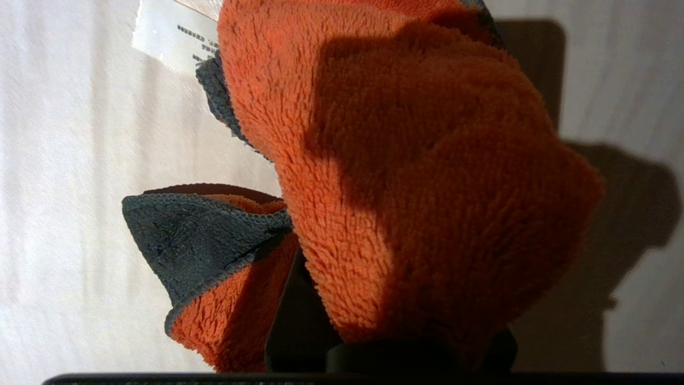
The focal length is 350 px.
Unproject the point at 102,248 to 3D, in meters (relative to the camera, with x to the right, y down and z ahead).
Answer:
(-0.104, 0.023, 0.147)

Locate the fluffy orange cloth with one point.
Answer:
(416,176)

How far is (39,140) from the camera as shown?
0.133 meters

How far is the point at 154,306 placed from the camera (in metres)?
0.157

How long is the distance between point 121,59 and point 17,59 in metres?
0.038

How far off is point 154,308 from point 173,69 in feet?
0.348

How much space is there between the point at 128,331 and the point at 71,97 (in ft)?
0.348

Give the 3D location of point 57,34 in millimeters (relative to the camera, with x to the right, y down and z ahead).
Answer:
(-101, -56, 120)

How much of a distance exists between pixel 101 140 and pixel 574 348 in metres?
0.227

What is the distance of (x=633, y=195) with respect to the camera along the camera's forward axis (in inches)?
5.28

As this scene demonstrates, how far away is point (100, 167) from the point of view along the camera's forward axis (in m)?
0.135

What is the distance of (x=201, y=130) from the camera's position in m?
0.129

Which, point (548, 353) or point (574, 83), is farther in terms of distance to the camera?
point (548, 353)

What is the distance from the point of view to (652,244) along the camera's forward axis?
14.4cm

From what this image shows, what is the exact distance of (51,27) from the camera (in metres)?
0.119

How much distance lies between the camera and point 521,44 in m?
0.117

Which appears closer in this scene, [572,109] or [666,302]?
[572,109]
